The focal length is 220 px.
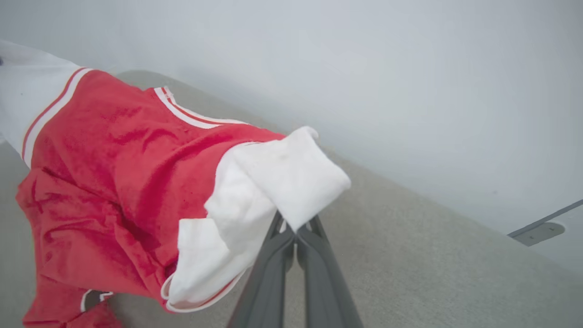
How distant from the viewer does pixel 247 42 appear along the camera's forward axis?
18.55 inches

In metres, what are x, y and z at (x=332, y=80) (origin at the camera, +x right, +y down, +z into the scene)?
(0.082, -0.163, 0.451)

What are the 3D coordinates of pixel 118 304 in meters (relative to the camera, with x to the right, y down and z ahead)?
(-0.187, 0.153, 0.237)

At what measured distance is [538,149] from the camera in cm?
36.4

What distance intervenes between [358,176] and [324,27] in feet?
0.852

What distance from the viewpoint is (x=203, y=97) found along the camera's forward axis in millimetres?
428

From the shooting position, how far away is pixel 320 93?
476 millimetres

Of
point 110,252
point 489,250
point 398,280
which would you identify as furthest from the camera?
point 489,250

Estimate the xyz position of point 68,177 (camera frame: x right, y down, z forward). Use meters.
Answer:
(-0.247, 0.016, 0.243)

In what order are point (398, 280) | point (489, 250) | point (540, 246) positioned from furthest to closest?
point (540, 246) > point (489, 250) > point (398, 280)

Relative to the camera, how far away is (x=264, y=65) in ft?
1.600

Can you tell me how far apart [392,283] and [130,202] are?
0.302 metres

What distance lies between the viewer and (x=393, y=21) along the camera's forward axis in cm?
33.5

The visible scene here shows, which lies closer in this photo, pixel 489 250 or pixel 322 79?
pixel 489 250

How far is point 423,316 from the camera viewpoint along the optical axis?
9.75 inches

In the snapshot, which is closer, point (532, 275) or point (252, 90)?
point (532, 275)

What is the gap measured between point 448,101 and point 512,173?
0.196 metres

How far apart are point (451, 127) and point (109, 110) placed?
527mm

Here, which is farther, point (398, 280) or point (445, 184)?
point (445, 184)

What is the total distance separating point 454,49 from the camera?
32.6 cm

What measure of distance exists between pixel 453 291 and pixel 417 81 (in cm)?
31.5

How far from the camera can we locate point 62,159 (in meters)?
0.242

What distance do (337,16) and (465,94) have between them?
243 millimetres
